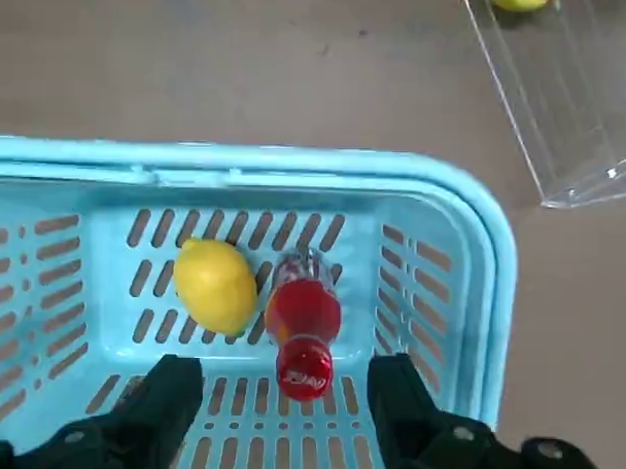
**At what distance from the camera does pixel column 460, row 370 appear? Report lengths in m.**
0.220 m.

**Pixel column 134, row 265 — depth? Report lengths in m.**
0.364 m.

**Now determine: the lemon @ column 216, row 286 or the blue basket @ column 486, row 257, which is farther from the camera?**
The lemon.

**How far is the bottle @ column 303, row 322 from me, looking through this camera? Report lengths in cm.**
22.8 cm.

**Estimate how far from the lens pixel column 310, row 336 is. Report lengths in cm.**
20.9 cm.

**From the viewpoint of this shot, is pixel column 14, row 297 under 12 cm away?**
No.

